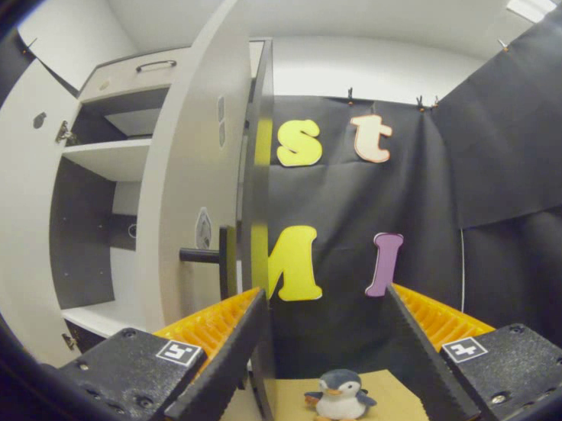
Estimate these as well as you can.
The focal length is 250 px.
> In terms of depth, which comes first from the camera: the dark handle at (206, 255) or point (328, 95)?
the dark handle at (206, 255)
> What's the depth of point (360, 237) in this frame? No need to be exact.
0.85 metres
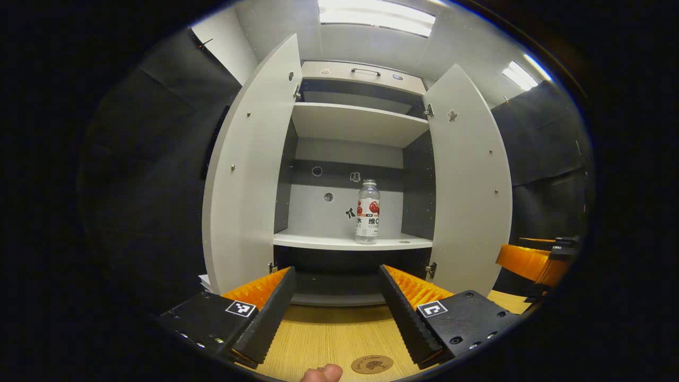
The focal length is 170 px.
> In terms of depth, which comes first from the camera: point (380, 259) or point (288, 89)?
point (288, 89)
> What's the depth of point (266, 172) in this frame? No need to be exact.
0.32 metres
